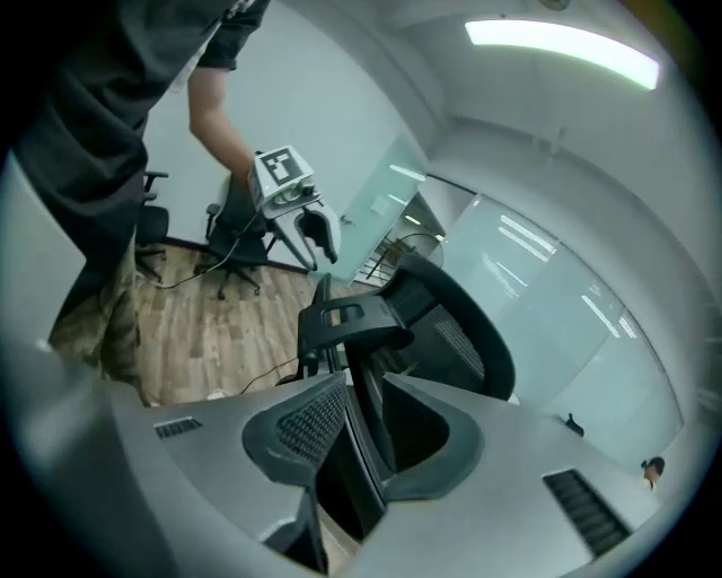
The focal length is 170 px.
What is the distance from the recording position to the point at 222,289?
1272 millimetres

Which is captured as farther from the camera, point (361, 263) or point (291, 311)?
point (361, 263)

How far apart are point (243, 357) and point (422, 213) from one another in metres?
2.864

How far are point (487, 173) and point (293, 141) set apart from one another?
239.1 centimetres

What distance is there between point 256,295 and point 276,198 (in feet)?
5.465

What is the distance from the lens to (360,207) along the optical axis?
2186 mm

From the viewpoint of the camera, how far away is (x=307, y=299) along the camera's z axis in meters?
2.037

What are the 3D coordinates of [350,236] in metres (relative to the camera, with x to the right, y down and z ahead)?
(-0.172, -0.737, 2.396)

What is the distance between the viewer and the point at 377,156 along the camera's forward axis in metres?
1.829

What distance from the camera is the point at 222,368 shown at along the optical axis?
0.875m

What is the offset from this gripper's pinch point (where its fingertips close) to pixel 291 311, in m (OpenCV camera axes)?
(-0.743, 0.195, 1.622)

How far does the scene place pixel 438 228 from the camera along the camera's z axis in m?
2.295

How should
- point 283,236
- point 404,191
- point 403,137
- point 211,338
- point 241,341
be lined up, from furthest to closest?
point 404,191 → point 403,137 → point 241,341 → point 211,338 → point 283,236

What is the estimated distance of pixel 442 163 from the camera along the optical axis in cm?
216.2

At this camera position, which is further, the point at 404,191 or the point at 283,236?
the point at 404,191

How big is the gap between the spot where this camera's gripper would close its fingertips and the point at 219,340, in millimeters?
1404

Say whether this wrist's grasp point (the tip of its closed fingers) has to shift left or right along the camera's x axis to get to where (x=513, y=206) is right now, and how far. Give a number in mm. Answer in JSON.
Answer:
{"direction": "right", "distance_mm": 1816}

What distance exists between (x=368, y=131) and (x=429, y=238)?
1.572m

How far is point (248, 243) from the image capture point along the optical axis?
1.407 m

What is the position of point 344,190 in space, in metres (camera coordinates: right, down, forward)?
(-0.215, -1.193, 1.918)

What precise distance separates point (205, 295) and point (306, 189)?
159.8 centimetres

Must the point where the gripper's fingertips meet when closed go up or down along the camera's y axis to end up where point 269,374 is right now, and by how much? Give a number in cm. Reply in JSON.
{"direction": "down", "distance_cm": 56.8}

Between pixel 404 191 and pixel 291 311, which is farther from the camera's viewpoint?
pixel 404 191

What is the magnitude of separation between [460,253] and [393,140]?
5.575 ft

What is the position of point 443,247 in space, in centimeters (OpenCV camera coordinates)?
(109.2, -53.3, 212.5)

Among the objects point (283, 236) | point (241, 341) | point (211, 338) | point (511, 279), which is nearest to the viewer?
point (283, 236)

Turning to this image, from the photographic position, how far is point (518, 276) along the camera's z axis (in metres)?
1.489
